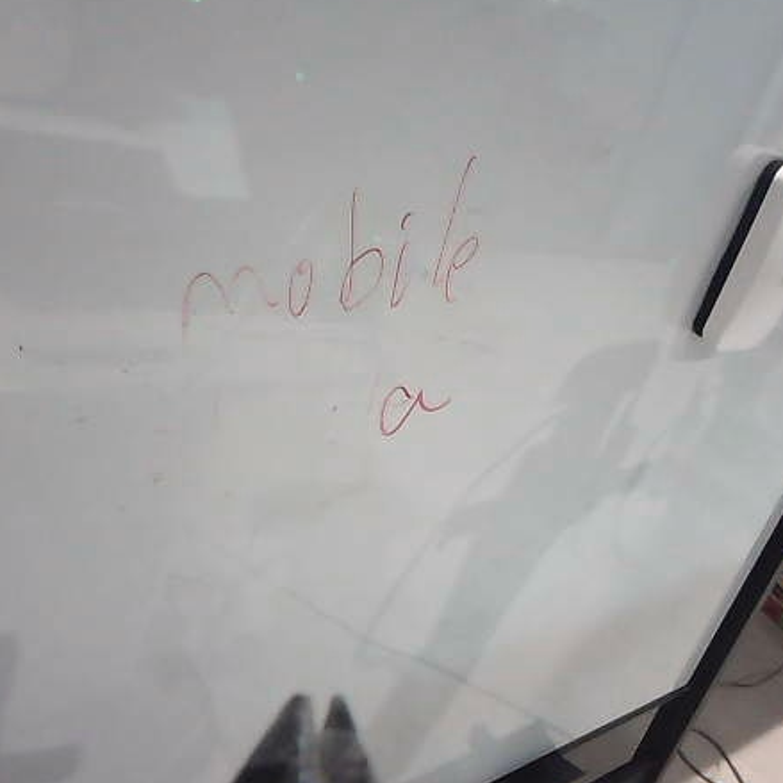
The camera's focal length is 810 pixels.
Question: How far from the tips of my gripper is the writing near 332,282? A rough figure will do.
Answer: 29 cm

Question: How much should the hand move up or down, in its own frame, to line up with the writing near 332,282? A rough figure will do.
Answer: down 5 cm

